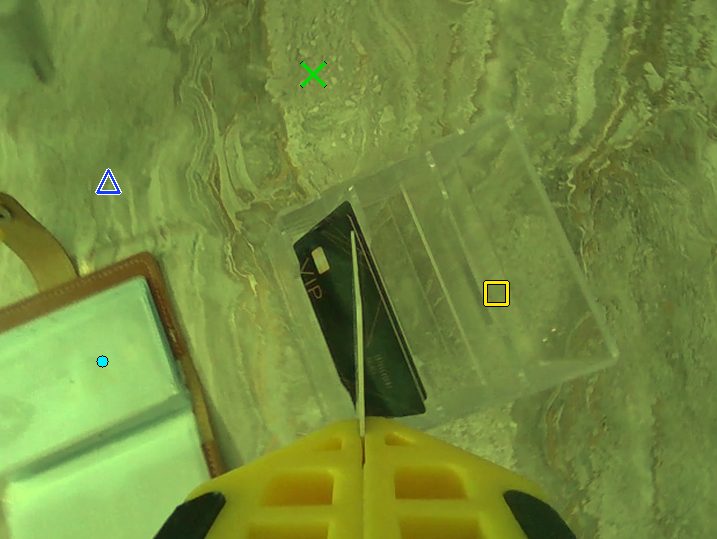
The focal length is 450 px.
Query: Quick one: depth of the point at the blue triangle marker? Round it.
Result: About 0.24 metres.
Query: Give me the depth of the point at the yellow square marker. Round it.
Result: About 0.23 metres.
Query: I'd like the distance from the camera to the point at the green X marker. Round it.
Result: About 0.24 metres.
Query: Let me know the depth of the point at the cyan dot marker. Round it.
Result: About 0.22 metres.
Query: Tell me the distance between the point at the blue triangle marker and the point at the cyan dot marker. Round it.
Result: About 0.09 metres.
